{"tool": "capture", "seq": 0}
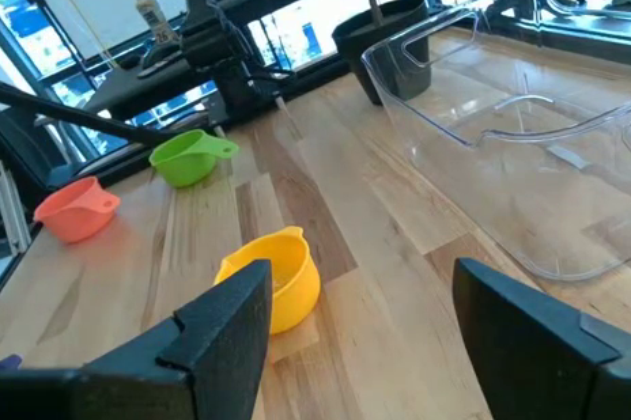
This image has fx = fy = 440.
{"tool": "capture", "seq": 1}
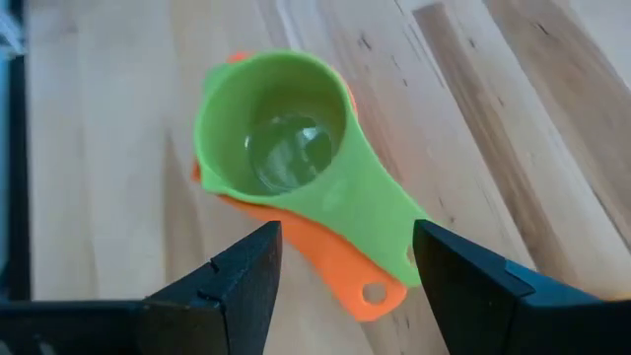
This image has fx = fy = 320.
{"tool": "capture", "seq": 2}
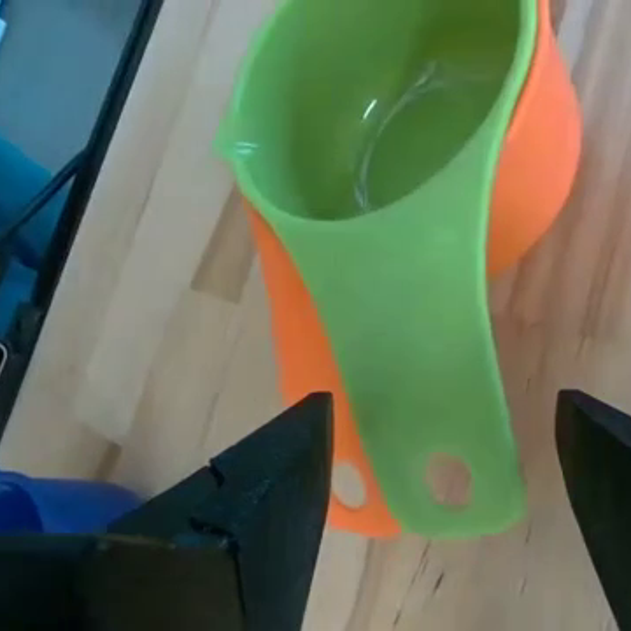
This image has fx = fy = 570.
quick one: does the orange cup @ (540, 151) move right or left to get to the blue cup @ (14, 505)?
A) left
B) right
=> A) left
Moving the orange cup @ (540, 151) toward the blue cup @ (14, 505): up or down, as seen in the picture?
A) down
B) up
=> A) down
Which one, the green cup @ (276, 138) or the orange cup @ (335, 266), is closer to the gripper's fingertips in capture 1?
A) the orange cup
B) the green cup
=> A) the orange cup
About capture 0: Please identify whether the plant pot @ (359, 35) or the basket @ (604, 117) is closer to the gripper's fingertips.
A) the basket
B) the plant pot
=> A) the basket
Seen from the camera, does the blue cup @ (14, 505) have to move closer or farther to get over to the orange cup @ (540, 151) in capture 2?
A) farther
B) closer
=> B) closer
